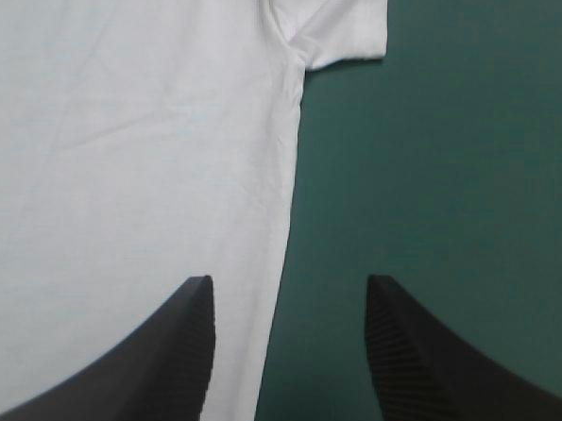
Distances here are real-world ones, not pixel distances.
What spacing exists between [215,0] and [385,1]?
13.1 centimetres

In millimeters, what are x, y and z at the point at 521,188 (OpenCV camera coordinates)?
(147, -14, 287)

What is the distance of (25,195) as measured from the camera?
0.936ft

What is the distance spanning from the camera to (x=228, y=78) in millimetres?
323

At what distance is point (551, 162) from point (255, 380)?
22.3cm

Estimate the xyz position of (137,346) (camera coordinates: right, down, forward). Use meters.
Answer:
(-0.026, 0.025, 0.086)

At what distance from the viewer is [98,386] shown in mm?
73

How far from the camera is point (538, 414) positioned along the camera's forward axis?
0.064m

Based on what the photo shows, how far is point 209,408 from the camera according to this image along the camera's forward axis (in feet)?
0.783

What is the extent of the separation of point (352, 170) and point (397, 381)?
0.208m

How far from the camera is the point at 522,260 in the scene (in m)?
0.269

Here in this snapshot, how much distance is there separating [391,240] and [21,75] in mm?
273

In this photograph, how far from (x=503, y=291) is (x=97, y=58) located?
304 mm

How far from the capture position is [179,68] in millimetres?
327

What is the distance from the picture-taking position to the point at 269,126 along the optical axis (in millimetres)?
308

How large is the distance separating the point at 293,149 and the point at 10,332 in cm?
19.0

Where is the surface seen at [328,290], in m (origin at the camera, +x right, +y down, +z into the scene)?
(0.026, 0.044, 0.263)

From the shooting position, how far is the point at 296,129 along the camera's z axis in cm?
30.7

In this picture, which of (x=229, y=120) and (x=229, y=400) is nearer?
(x=229, y=400)

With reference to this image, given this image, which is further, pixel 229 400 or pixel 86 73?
pixel 86 73

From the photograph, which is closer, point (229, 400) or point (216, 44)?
point (229, 400)
